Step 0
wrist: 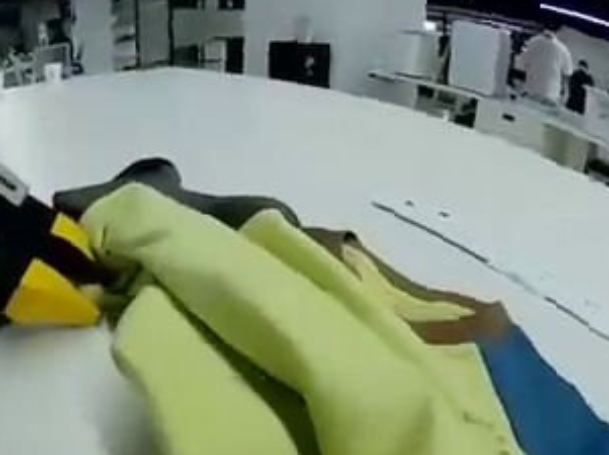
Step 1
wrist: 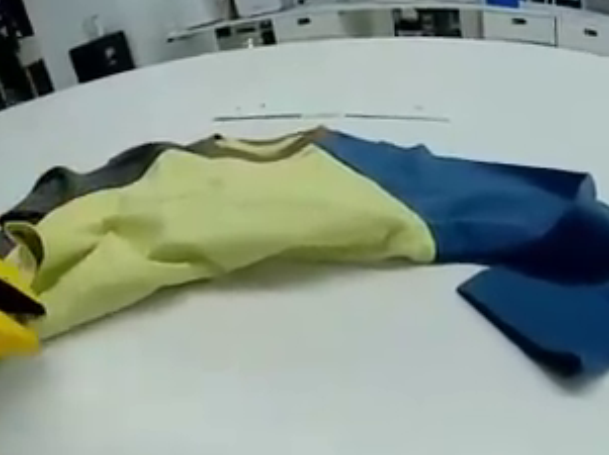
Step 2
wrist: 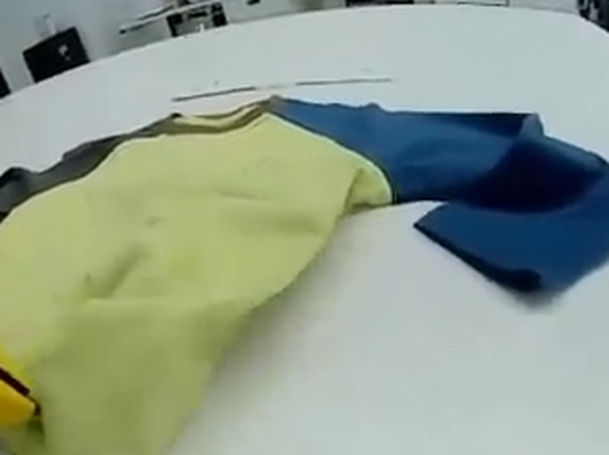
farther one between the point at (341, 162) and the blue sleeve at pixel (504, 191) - the point at (341, 162)
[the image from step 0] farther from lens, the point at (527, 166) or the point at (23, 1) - the point at (23, 1)
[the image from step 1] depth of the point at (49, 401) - 17.7 cm
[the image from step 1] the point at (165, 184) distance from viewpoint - 36.5 cm
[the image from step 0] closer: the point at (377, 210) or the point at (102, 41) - the point at (377, 210)
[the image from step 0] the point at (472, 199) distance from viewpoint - 45.3 cm
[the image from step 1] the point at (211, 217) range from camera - 26.0 cm
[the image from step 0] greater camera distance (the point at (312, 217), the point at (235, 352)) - the point at (312, 217)
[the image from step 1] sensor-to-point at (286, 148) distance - 39.7 cm
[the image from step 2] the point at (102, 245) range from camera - 26.5 cm
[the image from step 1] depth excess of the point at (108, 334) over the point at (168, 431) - 5.6 cm
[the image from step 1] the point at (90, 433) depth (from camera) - 16.0 cm
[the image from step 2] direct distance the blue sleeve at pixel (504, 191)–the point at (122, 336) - 22.3 cm
